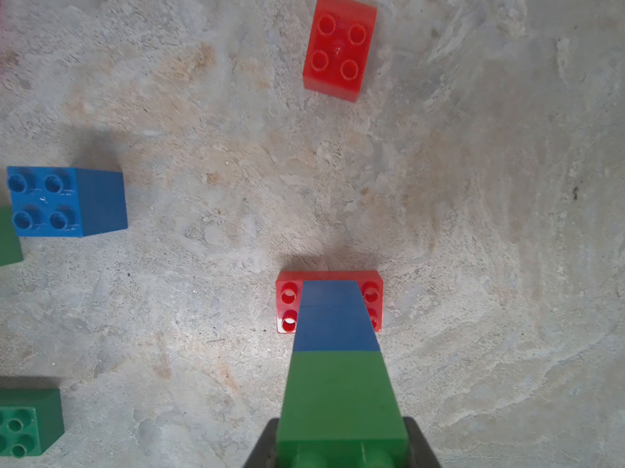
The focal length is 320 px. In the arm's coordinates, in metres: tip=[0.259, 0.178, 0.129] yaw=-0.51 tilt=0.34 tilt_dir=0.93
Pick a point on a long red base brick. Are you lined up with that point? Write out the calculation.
Long red base brick: at (288, 303)
Where the gripper would land: (344, 427)
Offset right in the image ≈ -0.028 m
Offset up in the image ≈ 0.006 m
Image right, in the arm's axes = (cos(yaw), sin(yaw)) = (cos(-0.51), sin(-0.51)) = (0.873, -0.488)
Image up, in the arm's axes = (-sin(yaw), cos(yaw)) = (0.488, 0.873)
Move = offset right × image right + offset up × image up = -0.028 × (0.873, -0.488) + 0.006 × (0.488, 0.873) = (-0.022, 0.019) m
Target = tip + move = (0.259, 0.178) + (-0.022, 0.019) = (0.237, 0.197) m
Length of the move = √((-0.022)² + 0.019²) = 0.029 m
Lined up (within 0.02 m)? 0.029 ≥ 0.02, so no
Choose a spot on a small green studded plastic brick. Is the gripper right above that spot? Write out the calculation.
Small green studded plastic brick: at (342, 402)
Where the gripper would land: (344, 427)
Offset right in the image ≈ -0.001 m
Offset up in the image ≈ 0.013 m
Image right, in the arm's axes = (cos(yaw), sin(yaw)) = (cos(-0.51), sin(-0.51)) = (0.873, -0.488)
Image up, in the arm's axes = (-sin(yaw), cos(yaw)) = (0.488, 0.873)
Move = offset right × image right + offset up × image up = -0.001 × (0.873, -0.488) + 0.013 × (0.488, 0.873) = (0.005, 0.012) m
Target = tip + move = (0.259, 0.178) + (0.005, 0.012) = (0.264, 0.190) m
Length of the move = √(0.005² + 0.012²) = 0.013 m
Lined up (within 0.02 m)? 0.013 < 0.02, so yes
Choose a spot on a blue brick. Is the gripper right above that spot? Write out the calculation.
Blue brick: at (334, 323)
Where the gripper would land: (344, 427)
Offset right in the image ≈ -0.002 m
Offset up in the image ≈ 0.016 m
Image right, in the arm's axes = (cos(yaw), sin(yaw)) = (cos(-0.51), sin(-0.51)) = (0.873, -0.488)
Image up, in the arm's axes = (-sin(yaw), cos(yaw)) = (0.488, 0.873)
Move = offset right × image right + offset up × image up = -0.002 × (0.873, -0.488) + 0.016 × (0.488, 0.873) = (0.006, 0.015) m
Target = tip + move = (0.259, 0.178) + (0.006, 0.015) = (0.265, 0.193) m
Length of the move = √(0.006² + 0.015²) = 0.016 m
Lined up (within 0.02 m)? 0.016 < 0.02, so yes
